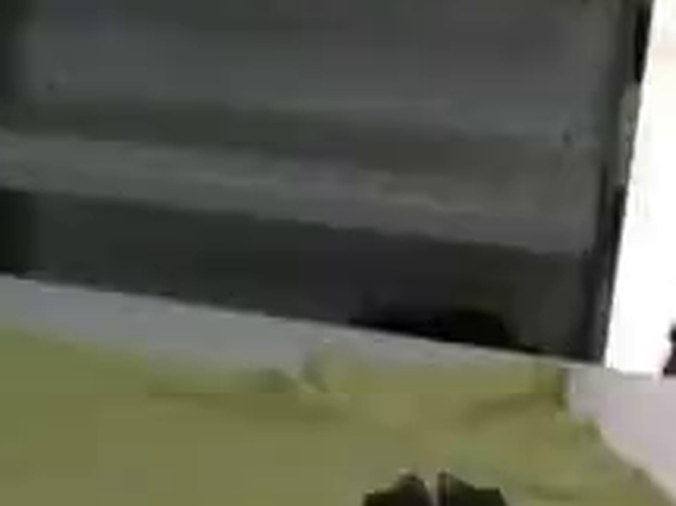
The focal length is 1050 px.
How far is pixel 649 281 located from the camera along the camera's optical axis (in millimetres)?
1565

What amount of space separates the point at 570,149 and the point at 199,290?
23.30 inches

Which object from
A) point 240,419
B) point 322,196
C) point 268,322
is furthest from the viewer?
point 322,196

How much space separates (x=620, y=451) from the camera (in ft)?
1.69

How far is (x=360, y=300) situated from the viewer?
154.5 centimetres

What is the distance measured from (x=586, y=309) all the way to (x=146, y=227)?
2.187 feet

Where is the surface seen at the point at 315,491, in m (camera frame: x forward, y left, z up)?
(0.469, 0.009, -0.108)

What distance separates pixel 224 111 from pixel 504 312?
499 millimetres

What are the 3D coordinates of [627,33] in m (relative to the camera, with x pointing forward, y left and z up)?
(1.378, -0.388, 0.293)

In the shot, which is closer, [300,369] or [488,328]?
[300,369]

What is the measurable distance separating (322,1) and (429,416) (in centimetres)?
104.4

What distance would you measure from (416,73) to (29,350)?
974mm

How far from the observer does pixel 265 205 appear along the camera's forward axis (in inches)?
47.61

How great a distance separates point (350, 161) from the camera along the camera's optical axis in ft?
4.29

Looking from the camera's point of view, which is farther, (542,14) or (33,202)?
(33,202)

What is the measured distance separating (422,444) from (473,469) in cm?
3.2

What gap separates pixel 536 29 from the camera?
1.42 metres

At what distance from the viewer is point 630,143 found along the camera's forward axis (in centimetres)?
141.5

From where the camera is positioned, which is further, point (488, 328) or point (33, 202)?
point (33, 202)

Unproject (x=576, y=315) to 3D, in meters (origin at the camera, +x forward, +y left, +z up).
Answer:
(1.469, -0.343, -0.090)

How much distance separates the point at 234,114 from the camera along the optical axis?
1.52m

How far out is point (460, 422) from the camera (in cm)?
53.5

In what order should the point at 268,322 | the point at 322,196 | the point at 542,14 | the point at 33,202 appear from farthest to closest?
1. the point at 33,202
2. the point at 542,14
3. the point at 322,196
4. the point at 268,322
